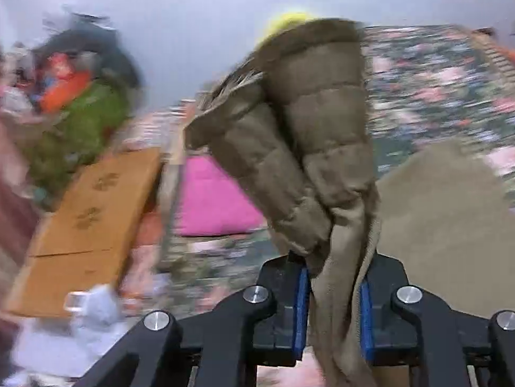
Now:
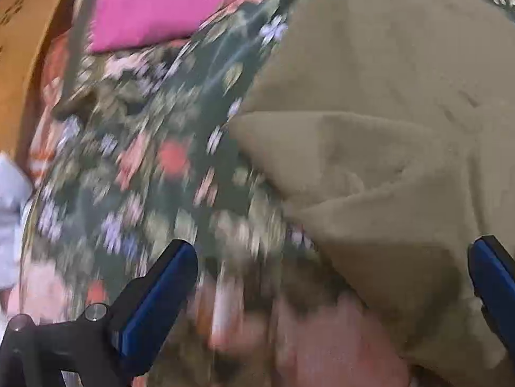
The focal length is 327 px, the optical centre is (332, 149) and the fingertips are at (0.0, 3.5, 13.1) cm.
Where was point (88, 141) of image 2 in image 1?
[180, 289]
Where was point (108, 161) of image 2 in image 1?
[195, 300]
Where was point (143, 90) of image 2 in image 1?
[219, 263]
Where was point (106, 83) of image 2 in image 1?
[193, 256]
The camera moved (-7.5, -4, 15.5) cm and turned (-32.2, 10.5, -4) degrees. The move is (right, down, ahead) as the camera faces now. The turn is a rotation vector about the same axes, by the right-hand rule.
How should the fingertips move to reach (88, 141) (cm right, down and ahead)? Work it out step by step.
Same point in image 1: (180, 289)
Lens distortion: too large to triangulate
Depth by eye ≈ 21.1 cm
Right of the camera ≈ -19.8 cm
Down from the camera ≈ -0.7 cm
Offset = (right, down, depth) − fingertips = (-19.8, -0.7, 21.1) − (0.0, 3.5, 13.1) = (-19.8, -4.2, 8.0) cm
If I closed now, would that point be between the fingertips? no
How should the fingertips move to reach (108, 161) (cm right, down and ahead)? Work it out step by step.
Same point in image 1: (195, 300)
Lens distortion: too large to triangulate
Depth by eye ≈ 21.8 cm
Right of the camera ≈ -18.1 cm
Down from the camera ≈ 0.9 cm
Offset = (right, down, depth) − fingertips = (-18.1, 0.9, 21.8) − (0.0, 3.5, 13.1) = (-18.1, -2.6, 8.7) cm
If I closed now, would that point be between the fingertips? no
